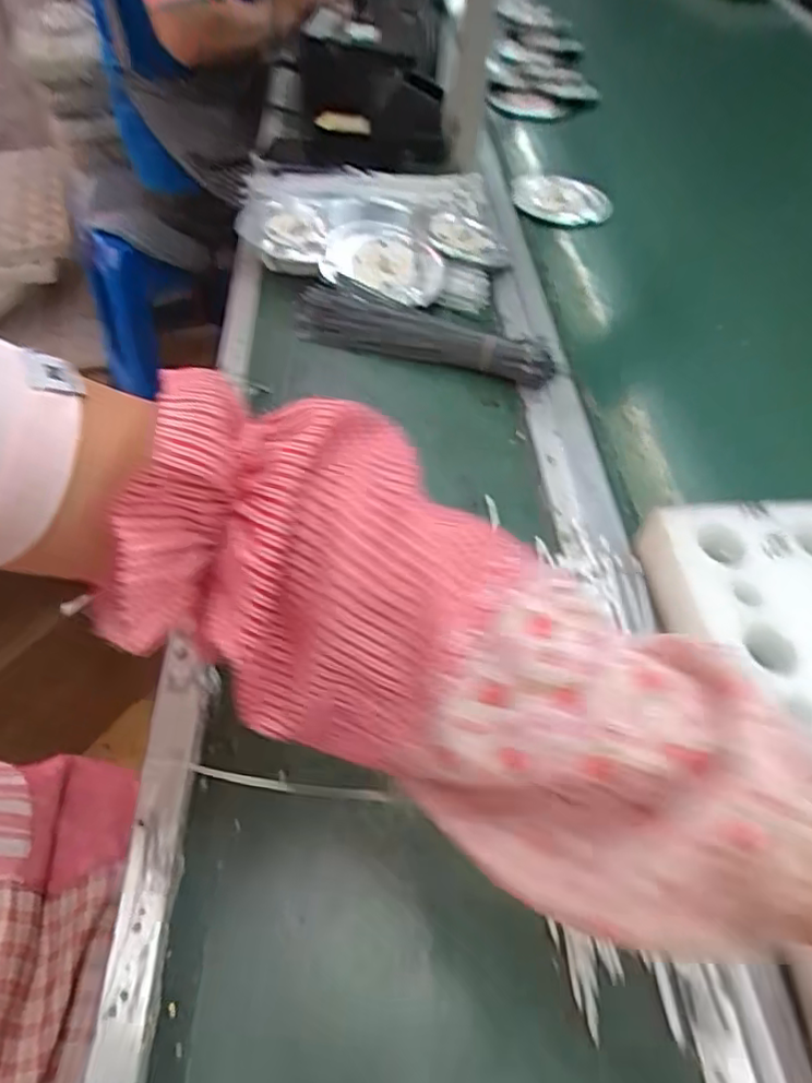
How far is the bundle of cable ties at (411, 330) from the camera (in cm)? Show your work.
Endpoints: (299, 307), (554, 363)
Physical size ~ 21.4 cm
Size in pixels = sqrt((554 - 299)**2 + (363 - 307)**2) = 261 px
Focal length ~ 660 px
Distance from the camera = focal length * physical size / size in pixels = 660 * 21.4 / 261 = 54.1 cm
